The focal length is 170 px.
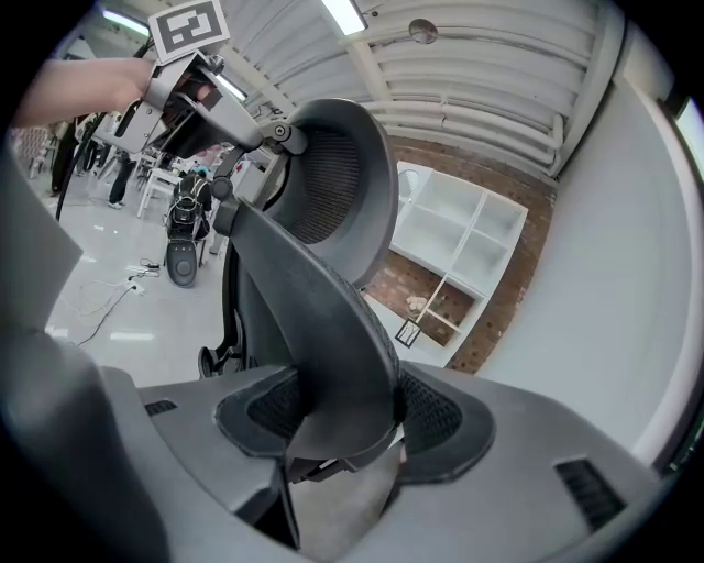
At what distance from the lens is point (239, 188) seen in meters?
2.070

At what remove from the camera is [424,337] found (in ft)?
3.837

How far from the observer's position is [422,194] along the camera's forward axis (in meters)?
1.094

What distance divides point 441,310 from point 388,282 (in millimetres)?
489

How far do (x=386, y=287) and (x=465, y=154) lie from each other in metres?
1.529

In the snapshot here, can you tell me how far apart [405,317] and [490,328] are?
0.662 m

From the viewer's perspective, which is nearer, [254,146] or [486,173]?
[254,146]

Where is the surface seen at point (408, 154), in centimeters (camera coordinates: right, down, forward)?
(58.3, -133.7, 147.8)

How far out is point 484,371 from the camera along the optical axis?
0.898 m

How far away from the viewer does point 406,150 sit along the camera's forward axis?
1.496 metres

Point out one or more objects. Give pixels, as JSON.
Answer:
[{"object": "backrest", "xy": [329, 219]}]

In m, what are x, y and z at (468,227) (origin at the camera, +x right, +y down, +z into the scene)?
(0.718, -0.334, 0.902)

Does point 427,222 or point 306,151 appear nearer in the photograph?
point 306,151

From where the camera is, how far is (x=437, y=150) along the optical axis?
1341 mm

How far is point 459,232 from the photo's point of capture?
3.316 ft

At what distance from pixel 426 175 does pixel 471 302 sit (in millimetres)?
998

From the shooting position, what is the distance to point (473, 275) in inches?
41.08

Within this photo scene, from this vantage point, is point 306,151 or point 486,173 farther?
point 486,173
